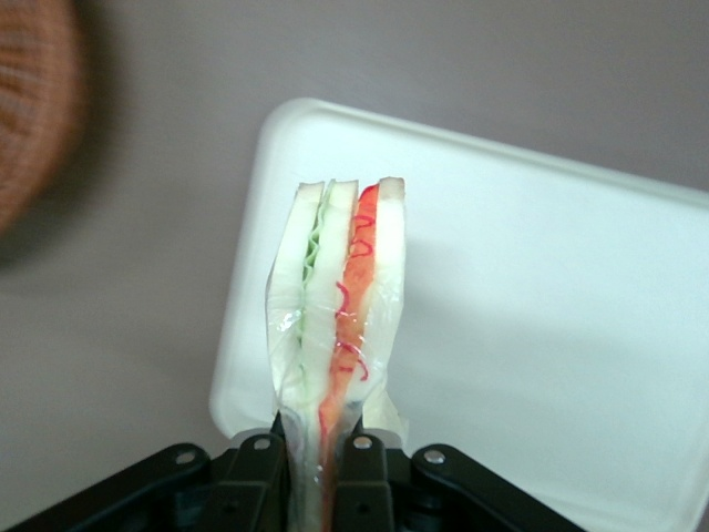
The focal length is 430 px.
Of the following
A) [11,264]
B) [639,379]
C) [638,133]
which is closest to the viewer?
[638,133]

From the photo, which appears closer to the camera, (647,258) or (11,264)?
(647,258)

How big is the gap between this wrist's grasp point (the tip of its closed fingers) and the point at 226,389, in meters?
0.208

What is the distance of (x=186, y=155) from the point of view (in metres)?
0.319

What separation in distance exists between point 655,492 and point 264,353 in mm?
319

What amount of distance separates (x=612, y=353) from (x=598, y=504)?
123 mm

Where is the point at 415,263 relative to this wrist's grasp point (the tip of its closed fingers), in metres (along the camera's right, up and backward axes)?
(0.055, 0.059, -0.153)

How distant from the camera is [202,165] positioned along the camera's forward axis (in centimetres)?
32.0

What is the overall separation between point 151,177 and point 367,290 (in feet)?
0.830

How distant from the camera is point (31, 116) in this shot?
303 millimetres

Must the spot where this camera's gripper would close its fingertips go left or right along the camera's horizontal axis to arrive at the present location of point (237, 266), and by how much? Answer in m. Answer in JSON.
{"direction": "left", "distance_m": 0.080}

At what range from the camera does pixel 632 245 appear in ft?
0.992

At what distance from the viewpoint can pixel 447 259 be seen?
314 millimetres

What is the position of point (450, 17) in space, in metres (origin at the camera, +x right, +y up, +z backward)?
(0.063, 0.174, -0.292)

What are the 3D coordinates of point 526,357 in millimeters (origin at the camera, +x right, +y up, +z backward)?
(126, -64, -319)

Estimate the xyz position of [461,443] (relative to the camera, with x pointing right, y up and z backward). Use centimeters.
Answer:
(8.1, -13.4, -33.3)

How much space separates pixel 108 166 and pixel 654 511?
494 millimetres

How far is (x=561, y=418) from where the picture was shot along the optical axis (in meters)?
0.324

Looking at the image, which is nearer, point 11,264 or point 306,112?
point 306,112

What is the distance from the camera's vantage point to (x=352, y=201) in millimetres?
168

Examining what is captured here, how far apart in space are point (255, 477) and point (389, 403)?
0.062 m

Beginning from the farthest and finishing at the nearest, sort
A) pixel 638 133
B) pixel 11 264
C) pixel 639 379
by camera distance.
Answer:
1. pixel 11 264
2. pixel 639 379
3. pixel 638 133

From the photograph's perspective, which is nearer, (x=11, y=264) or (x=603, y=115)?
(x=603, y=115)

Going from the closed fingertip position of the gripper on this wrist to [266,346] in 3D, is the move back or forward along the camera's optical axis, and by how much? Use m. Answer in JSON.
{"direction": "forward", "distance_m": 0.173}

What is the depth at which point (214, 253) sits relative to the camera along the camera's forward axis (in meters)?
0.330

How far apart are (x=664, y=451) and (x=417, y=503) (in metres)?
0.316

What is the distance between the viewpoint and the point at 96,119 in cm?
31.8
